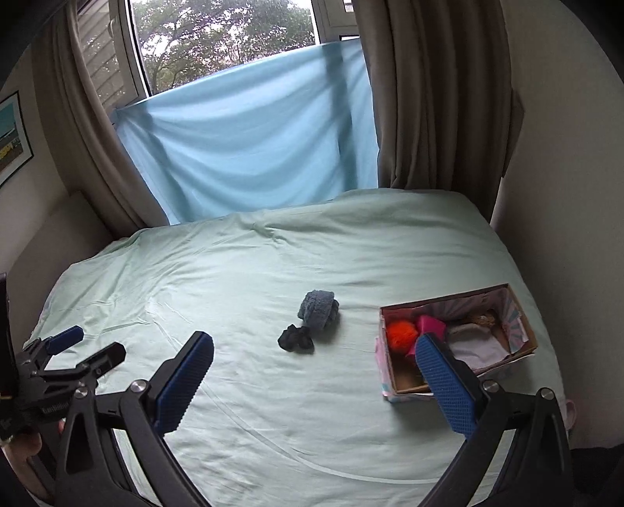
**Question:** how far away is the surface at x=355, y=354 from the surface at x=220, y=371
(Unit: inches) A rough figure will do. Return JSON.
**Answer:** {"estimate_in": 13}

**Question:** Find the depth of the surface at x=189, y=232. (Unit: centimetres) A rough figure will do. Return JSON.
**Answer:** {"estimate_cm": 94}

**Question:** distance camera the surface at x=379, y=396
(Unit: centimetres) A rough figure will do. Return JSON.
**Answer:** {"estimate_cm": 42}

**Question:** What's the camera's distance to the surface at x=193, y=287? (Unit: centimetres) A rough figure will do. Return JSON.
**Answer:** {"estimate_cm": 72}

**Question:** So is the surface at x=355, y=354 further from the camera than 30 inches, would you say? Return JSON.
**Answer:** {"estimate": false}

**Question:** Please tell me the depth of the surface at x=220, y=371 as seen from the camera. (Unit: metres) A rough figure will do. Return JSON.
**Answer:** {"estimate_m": 0.51}

